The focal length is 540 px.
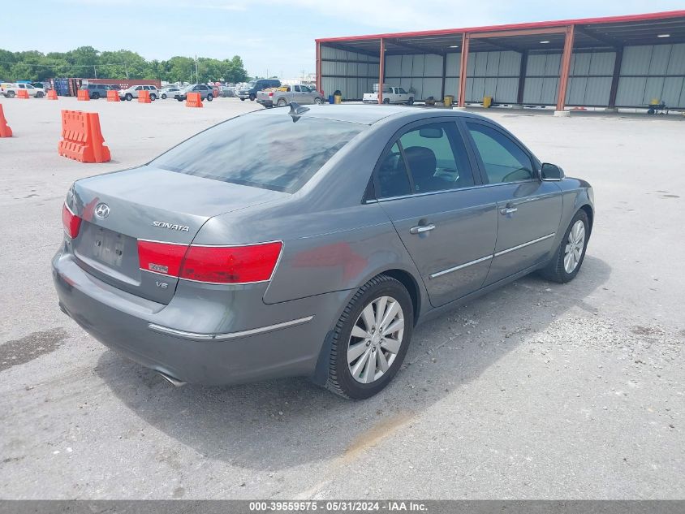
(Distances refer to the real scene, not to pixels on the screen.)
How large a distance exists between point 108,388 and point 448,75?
5166 centimetres

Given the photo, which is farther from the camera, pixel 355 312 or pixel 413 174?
pixel 413 174

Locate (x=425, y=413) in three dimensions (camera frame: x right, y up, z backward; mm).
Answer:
(474, -892, -3061)

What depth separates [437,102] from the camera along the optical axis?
49912 mm

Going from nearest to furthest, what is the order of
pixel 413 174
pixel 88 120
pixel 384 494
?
pixel 384 494 < pixel 413 174 < pixel 88 120

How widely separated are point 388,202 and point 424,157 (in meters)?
0.61

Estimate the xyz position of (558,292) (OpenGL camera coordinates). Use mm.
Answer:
(2036, -336, -5060)

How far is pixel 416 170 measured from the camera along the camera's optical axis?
348 cm

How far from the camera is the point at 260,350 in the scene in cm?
256

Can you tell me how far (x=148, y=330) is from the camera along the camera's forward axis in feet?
8.40

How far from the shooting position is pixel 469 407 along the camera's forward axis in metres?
3.14

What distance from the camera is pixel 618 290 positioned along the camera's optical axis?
16.9ft

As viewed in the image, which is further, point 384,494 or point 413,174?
point 413,174

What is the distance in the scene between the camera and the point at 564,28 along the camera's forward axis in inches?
1321

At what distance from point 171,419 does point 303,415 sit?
719 mm

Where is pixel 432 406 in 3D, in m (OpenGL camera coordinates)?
(0.53, -0.87, -3.13)

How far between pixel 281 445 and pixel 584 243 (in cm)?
409

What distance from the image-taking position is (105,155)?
493 inches

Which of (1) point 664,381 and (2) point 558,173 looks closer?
(1) point 664,381

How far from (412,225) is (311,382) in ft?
3.69

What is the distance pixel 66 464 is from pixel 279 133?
2225 millimetres

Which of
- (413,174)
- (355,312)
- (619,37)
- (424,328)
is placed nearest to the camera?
(355,312)

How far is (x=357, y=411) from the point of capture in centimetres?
308
